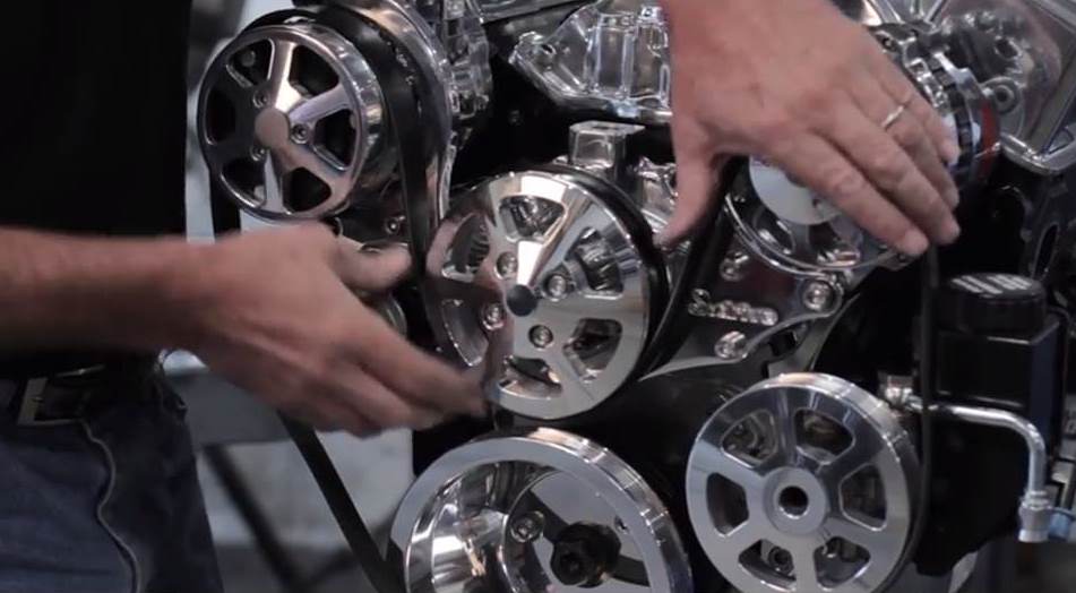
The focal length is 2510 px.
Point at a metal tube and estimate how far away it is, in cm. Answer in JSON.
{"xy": [1035, 461], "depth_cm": 158.6}
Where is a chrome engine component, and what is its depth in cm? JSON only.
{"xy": [542, 290], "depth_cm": 170.8}
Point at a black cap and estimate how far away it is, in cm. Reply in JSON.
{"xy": [992, 303], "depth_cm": 159.0}
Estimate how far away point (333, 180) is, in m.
1.76
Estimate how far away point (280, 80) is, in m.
1.76
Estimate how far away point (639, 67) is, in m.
1.75
